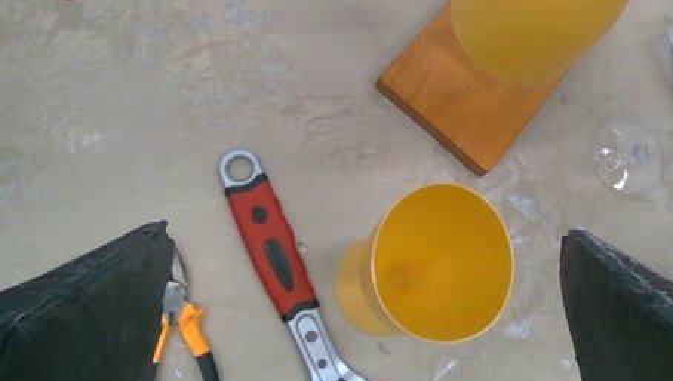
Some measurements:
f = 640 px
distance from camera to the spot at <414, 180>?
The range from the camera to the spot at <414, 180> is 524 mm.
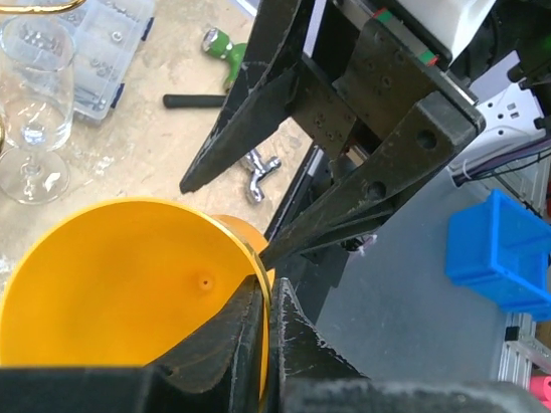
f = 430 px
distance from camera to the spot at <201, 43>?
The range from the camera to the spot at <201, 43> is 677 mm.
